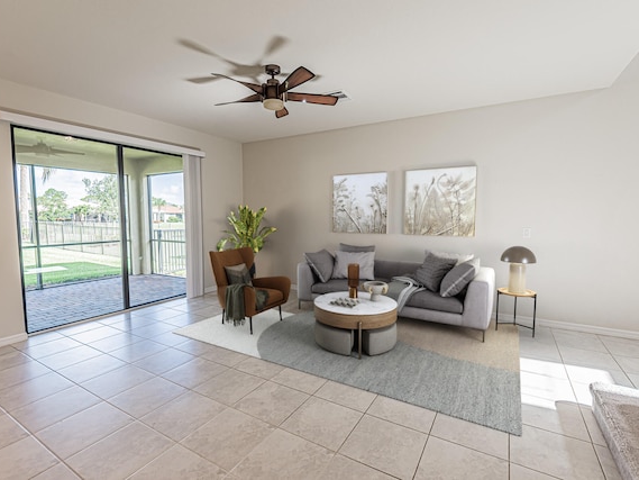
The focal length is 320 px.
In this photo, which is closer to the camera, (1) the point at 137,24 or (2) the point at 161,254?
(1) the point at 137,24

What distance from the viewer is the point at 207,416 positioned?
224 cm

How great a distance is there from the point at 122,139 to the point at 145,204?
1038 mm

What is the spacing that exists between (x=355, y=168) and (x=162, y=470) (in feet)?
14.7

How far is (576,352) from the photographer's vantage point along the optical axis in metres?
3.39

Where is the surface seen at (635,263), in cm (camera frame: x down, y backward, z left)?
(26, -375, -352)

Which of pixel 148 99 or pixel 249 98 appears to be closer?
pixel 249 98

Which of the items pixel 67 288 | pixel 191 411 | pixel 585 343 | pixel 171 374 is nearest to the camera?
pixel 191 411

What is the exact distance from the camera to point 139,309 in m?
4.72

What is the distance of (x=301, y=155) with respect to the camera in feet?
18.6

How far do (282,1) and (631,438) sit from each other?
11.2 feet

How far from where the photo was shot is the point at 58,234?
4.03m

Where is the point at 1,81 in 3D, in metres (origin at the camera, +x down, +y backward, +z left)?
(-1.67, -3.25, 3.35)

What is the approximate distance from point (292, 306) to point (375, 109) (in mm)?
3066

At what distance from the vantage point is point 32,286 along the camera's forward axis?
3823mm

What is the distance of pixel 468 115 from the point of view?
14.3ft

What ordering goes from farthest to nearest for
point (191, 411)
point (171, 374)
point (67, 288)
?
point (67, 288)
point (171, 374)
point (191, 411)

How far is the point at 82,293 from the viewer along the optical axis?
485cm

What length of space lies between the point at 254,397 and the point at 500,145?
13.5 ft

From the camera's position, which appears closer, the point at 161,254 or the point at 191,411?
the point at 191,411

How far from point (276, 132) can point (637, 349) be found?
5397 millimetres

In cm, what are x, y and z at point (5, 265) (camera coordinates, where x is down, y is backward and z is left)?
(28, -336, 343)

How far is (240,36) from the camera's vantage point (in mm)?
2537
